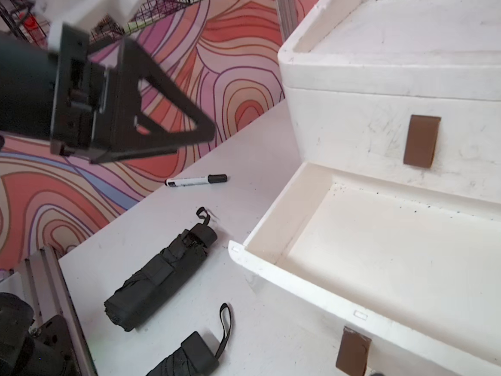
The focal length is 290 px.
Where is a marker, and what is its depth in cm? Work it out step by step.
Pixel: (197, 180)
Opposite edges: (164, 183), (228, 177)
Apparent span = sqrt((228 - 164)^2 + (183 - 177)^2) = 64 px
True span ≈ 14.2 cm
Depth = focal length * true span / apparent span = 290 * 14.2 / 64 = 64.3 cm
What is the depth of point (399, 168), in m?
0.251
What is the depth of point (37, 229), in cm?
57.2
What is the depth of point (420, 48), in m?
0.228
